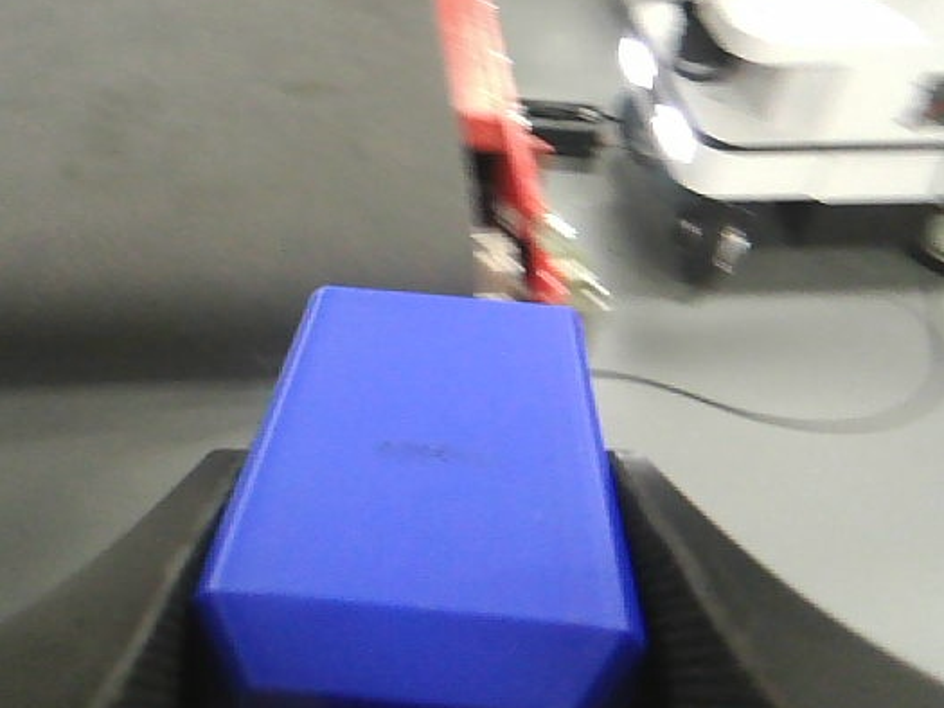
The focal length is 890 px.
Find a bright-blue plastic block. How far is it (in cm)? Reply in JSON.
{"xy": [419, 548], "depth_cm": 9.0}
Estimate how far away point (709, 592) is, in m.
0.081
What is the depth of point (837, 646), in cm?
7.5
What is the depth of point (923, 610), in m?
1.240
